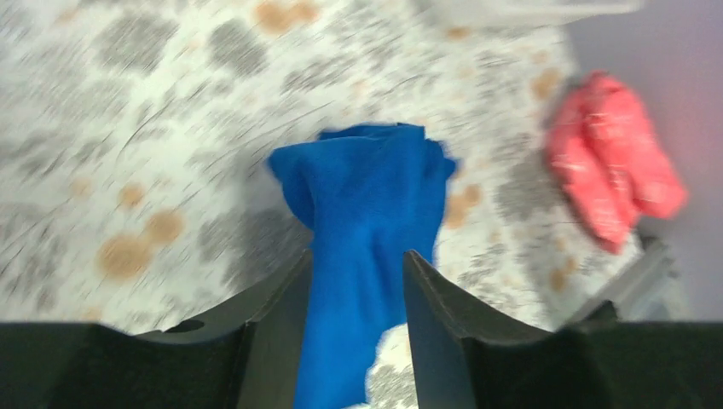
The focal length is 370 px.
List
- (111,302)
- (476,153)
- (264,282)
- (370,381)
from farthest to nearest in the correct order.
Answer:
(476,153), (370,381), (111,302), (264,282)

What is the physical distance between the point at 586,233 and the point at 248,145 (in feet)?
1.834

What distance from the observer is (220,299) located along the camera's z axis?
0.347 m

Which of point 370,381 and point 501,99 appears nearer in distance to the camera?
point 370,381

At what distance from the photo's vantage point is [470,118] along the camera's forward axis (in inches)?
20.62

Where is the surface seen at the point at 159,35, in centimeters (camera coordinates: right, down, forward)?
(-19.6, -16.6, 34.9)

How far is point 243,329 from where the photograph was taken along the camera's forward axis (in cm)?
7.1

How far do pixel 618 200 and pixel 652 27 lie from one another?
0.289 m

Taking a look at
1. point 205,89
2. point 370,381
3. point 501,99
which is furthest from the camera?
point 501,99

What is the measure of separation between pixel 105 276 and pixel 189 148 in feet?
0.436

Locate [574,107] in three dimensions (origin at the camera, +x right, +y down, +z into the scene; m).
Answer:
(0.335, -0.159, 0.578)

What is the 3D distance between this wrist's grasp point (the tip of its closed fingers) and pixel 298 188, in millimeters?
214

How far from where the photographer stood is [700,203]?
631 mm

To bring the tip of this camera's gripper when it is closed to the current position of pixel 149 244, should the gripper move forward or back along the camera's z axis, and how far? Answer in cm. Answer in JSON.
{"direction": "forward", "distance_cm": 17.6}

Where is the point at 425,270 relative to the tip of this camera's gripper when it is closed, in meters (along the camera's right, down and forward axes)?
(0.022, 0.000, -0.034)

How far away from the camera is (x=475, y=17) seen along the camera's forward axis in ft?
1.507

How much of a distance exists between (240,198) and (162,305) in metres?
0.118

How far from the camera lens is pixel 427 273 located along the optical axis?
11.2cm

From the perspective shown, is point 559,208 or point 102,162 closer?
point 102,162

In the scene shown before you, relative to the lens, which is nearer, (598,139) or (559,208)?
(598,139)

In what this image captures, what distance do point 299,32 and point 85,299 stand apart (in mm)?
338

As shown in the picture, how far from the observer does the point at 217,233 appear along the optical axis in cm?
35.2

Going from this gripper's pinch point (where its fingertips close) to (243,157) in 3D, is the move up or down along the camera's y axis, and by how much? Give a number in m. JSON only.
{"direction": "up", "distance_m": 0.071}

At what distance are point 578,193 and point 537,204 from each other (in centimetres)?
6.1

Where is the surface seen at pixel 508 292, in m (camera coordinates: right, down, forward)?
(0.206, 0.120, 0.517)

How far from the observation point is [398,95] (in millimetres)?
471

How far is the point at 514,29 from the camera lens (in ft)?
1.945
